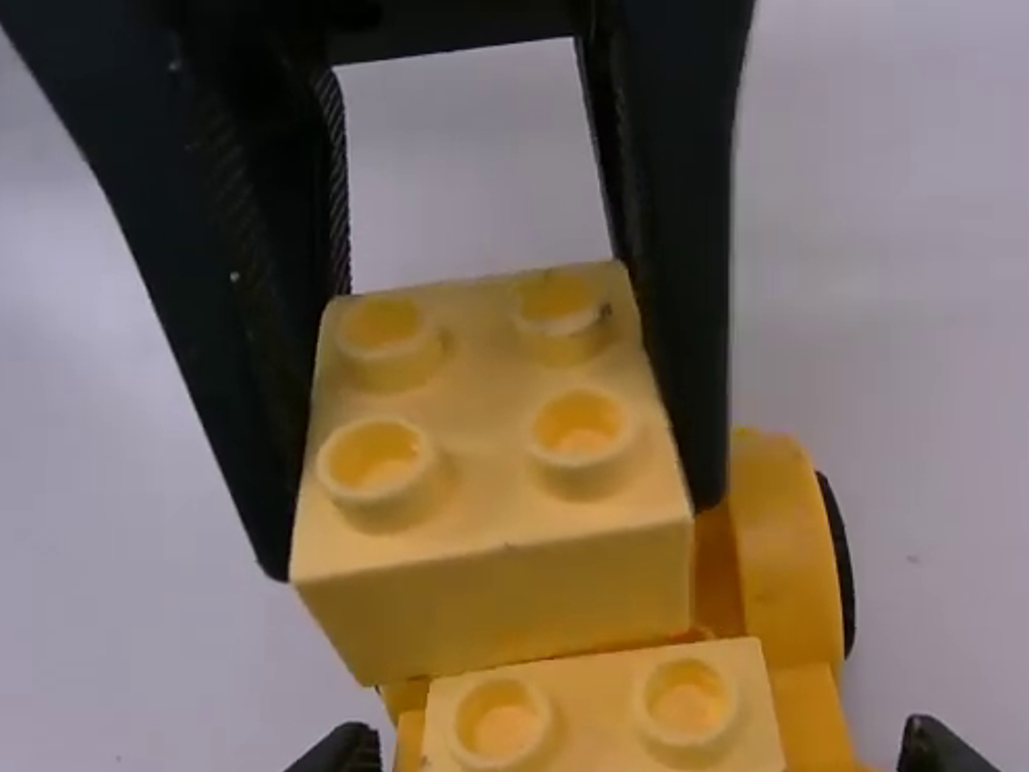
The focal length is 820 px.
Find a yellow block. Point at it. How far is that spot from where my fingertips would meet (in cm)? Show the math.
Where the fingertips would meet: pixel (637, 768), depth ≈ 9.5 cm
Yellow block: pixel (492, 503), depth ≈ 6.9 cm
Ahead = object depth - fingertip depth = 6.9 - 9.5 = -2.6 cm
Right of the fingertips ≈ -1.2 cm
Down from the fingertips ≈ -3.2 cm
Straight-line distance = √(ahead² + right² + down²) = √((-2.6)² + (-1.2)² + (-3.2)²) = 4.3 cm
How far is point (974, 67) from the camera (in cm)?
23.4
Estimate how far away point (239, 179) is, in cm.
6.7
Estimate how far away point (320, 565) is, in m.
0.066
